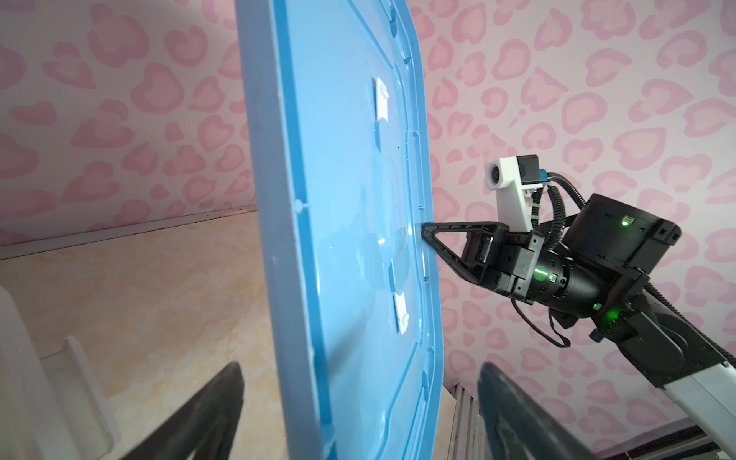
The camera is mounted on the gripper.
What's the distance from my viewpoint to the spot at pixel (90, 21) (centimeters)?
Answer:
29.4 cm
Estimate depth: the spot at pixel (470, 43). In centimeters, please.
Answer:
55.0 cm
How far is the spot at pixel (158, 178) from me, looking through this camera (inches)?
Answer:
18.8 in
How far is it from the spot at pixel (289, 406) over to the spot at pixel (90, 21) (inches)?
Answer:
17.6 in
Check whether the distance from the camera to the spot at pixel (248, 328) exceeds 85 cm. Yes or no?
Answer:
no
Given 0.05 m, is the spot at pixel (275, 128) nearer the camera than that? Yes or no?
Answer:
no
